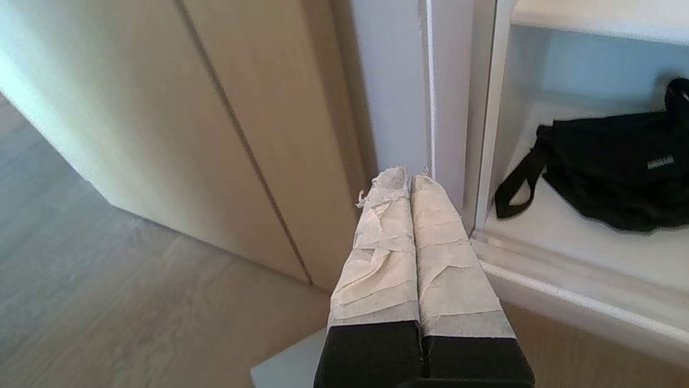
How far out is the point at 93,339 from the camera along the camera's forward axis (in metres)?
0.921

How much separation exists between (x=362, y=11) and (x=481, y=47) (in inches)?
6.51

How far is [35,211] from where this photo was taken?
1.227m

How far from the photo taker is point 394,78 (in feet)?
1.661

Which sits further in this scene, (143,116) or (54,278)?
(54,278)

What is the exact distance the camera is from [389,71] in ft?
1.648

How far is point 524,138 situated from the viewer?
0.953 metres

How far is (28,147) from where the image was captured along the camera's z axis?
4.731 ft

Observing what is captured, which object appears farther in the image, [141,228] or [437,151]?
[141,228]

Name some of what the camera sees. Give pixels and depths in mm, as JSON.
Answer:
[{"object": "small white label", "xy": [659, 163], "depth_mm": 754}]

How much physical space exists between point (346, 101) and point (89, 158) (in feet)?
2.510

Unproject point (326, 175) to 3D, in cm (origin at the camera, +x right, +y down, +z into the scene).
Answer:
(-2.1, -2.3, 53.2)

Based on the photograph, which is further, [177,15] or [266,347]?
[266,347]

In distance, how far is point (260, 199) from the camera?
67.4 cm

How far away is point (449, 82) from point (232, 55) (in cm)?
24.6

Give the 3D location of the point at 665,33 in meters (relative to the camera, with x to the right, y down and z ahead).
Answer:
(0.343, -0.172, 0.429)

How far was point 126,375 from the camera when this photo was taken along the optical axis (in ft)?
2.807

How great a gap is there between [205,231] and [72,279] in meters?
0.383
